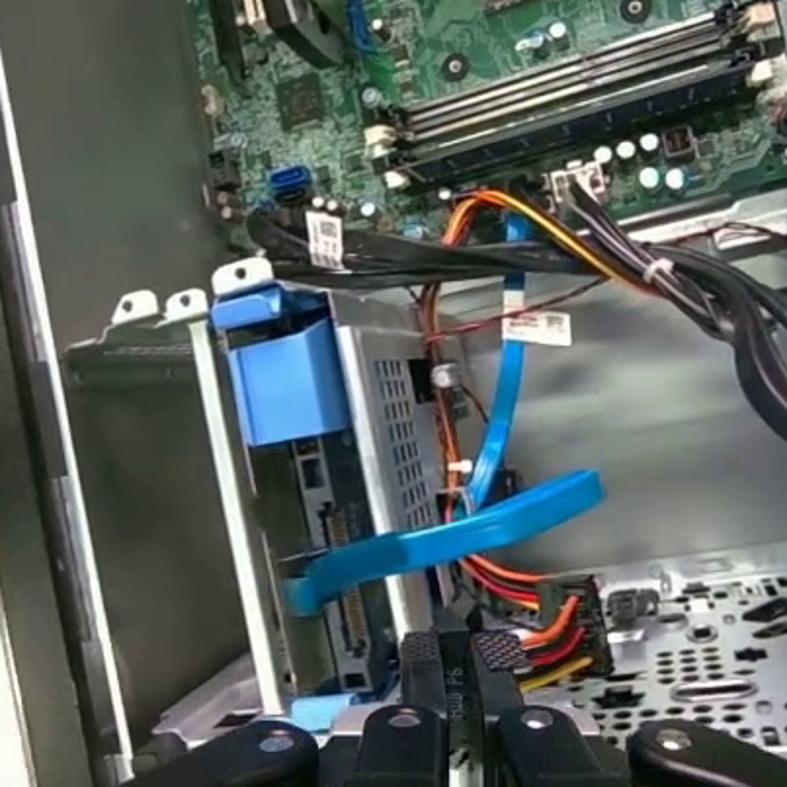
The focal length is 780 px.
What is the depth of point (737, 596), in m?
0.29
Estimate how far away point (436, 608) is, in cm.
24.0
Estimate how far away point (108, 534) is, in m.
0.24
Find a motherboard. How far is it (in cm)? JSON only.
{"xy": [409, 49], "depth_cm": 33.5}
